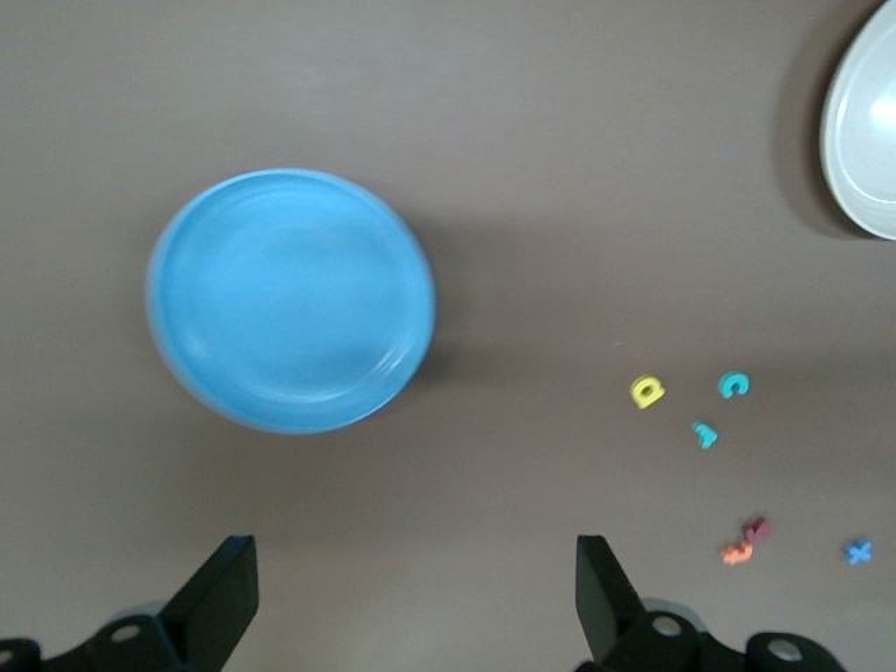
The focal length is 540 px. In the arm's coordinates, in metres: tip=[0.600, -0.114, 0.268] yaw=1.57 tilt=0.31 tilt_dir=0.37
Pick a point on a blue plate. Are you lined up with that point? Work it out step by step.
Blue plate: pixel (290, 301)
Where the gripper would land: (397, 296)
Error right in the picture ≈ -0.080 m
Error up in the picture ≈ -0.001 m
Picture right, in the arm's axes = (cos(yaw), sin(yaw)) = (cos(1.57), sin(1.57)) = (0.001, 1.000)
Picture up, in the arm's axes = (-sin(yaw), cos(yaw)) = (-1.000, 0.001)
Move = error right × picture right + error up × picture up = -0.080 × (0.001, 1.000) + (-0.001) × (-1.000, 0.001) = (0.001, -0.080) m
Goal = tip + move = (0.600, -0.114) + (0.001, -0.080) = (0.601, -0.194) m
Distance to move = √(0.001² + (-0.080)²) = 0.080 m
Lined up (within 0.02 m)? 0.080 ≥ 0.02, so no
